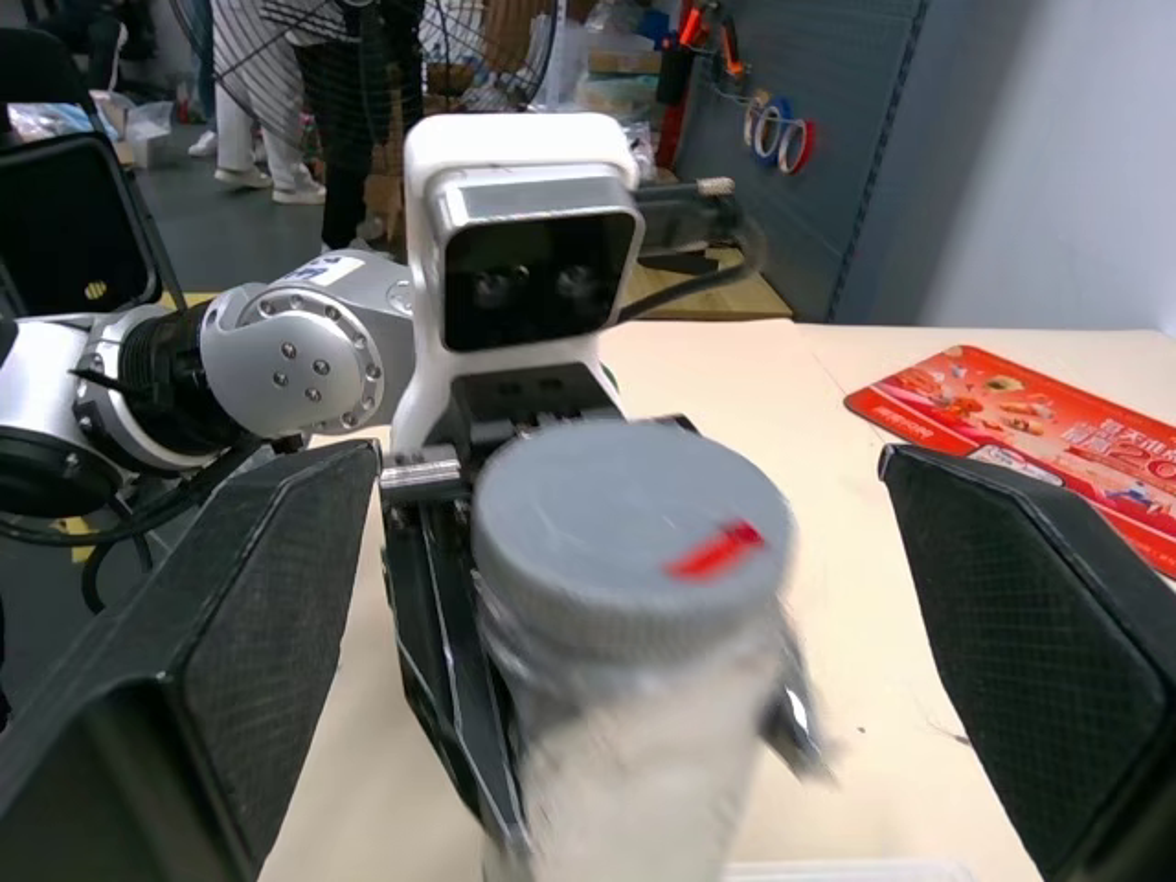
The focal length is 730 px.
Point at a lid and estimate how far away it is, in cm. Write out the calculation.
Pixel: (631, 541)
Opposite edges: (472, 532), (788, 549)
Apparent size = √((788 − 472)² + (549 − 532)²) = 316 px
Physical size ≈ 4.0 cm
Depth = focal length × physical size ÷ apparent size = 730 × 4.0 ÷ 316 = 9.2 cm
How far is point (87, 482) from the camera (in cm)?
27.9
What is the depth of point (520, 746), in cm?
10.2
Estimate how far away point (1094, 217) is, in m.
0.87
